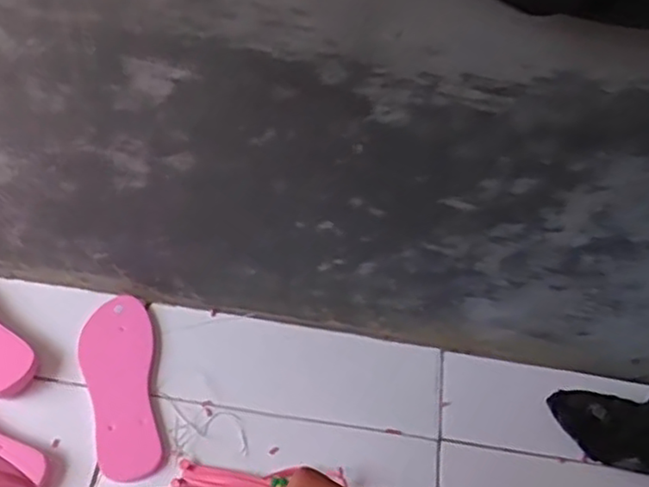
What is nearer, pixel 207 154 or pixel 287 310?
pixel 207 154

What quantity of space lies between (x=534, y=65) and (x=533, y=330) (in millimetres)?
379

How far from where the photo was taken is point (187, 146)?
2.277 ft

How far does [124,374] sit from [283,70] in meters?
0.440

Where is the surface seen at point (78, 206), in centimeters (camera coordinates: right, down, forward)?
(-28.3, -4.3, 77.9)

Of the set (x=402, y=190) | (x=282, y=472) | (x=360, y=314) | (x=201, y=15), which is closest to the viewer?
(x=201, y=15)

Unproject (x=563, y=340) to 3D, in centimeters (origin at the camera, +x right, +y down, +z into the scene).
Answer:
(28.9, 11.8, 85.3)

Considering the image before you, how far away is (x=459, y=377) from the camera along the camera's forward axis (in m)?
0.872

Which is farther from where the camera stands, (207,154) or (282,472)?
(282,472)

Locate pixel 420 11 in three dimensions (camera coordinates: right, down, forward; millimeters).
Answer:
(72, -176, 544)

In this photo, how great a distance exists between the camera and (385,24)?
22.08 inches

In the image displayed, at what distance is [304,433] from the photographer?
31.58 inches

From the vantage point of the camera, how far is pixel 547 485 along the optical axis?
0.801 m

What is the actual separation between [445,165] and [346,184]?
97 mm

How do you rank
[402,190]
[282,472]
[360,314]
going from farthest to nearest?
[360,314] → [282,472] → [402,190]

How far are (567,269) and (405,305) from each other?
191 mm

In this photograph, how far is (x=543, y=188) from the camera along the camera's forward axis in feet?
2.208

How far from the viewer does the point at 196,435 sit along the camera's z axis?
0.794 m

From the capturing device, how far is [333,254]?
2.603 feet

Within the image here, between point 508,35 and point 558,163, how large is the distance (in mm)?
157

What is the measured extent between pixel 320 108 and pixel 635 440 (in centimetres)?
52.2

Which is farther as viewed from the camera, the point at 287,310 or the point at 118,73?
the point at 287,310

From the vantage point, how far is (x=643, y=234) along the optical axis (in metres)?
0.704
